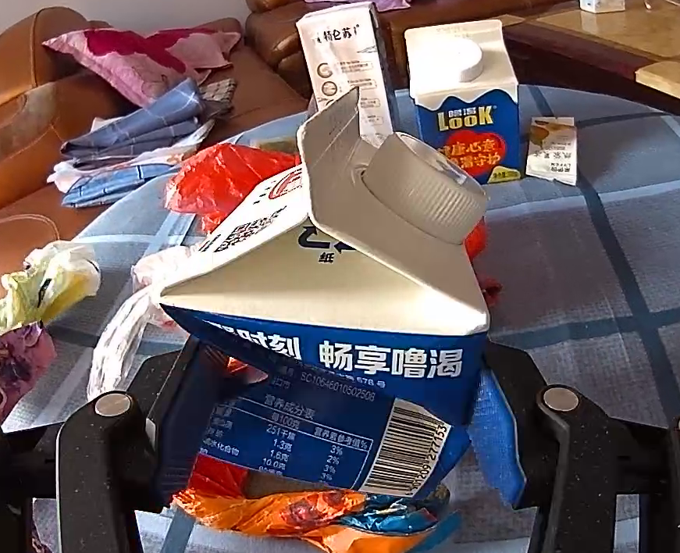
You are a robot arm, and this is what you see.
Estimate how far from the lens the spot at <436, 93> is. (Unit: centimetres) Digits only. 29.0
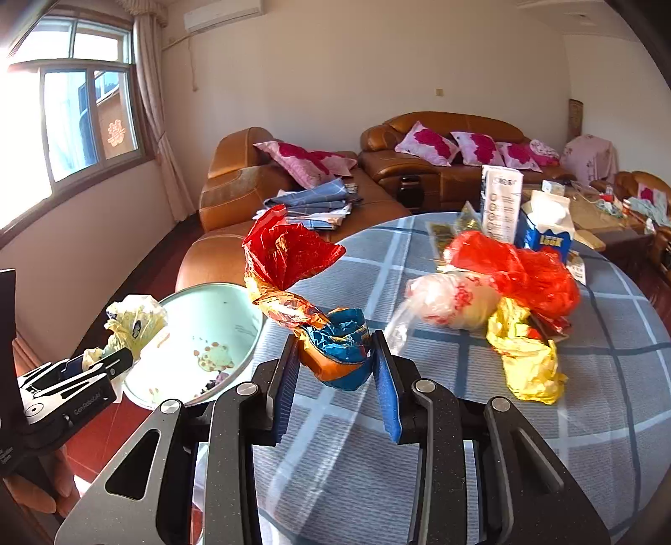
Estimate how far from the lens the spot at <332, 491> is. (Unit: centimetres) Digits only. 12.0
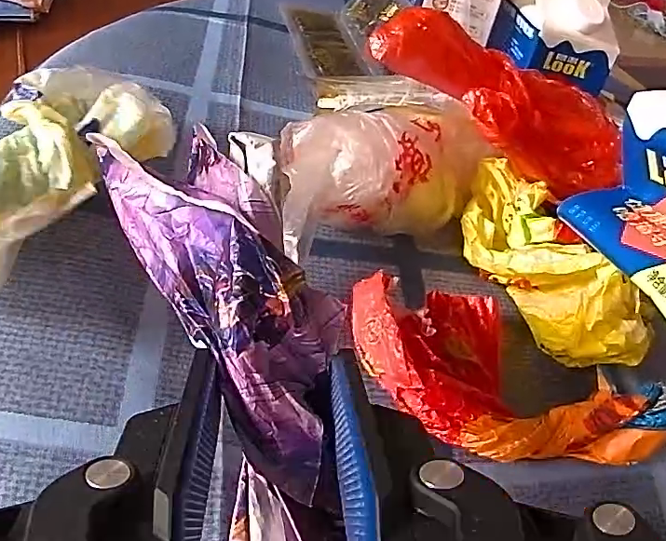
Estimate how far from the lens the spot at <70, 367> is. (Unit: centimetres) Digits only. 17.0
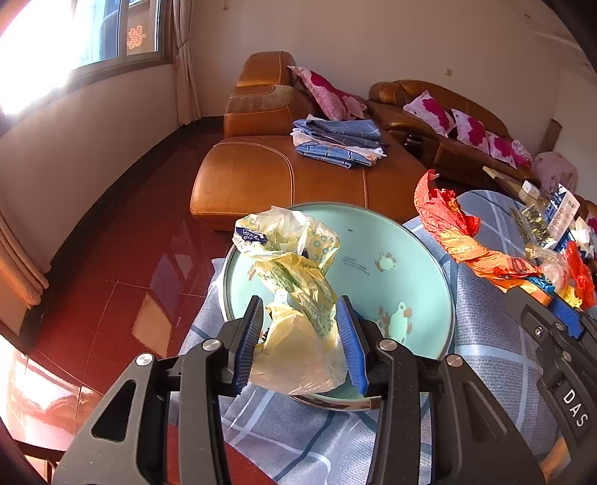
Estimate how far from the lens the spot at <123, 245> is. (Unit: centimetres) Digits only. 95.2
